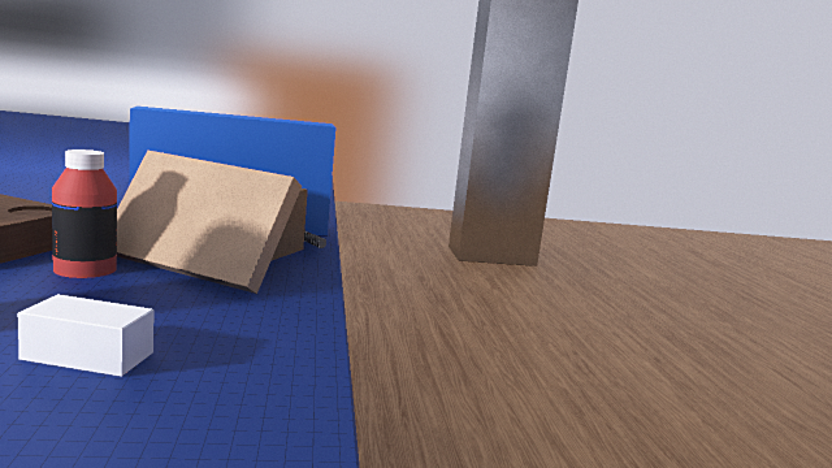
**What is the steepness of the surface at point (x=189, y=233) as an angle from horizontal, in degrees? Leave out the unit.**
56

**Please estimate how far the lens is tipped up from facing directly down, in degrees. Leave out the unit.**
77

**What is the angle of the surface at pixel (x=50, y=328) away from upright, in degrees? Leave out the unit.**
0

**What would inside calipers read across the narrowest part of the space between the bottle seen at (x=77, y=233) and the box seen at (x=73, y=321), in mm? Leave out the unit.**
135

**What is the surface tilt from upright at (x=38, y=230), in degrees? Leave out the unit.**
0

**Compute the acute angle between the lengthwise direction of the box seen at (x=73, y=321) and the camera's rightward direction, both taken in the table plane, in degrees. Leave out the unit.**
8

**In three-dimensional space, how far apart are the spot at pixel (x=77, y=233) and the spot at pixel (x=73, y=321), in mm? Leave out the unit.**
188

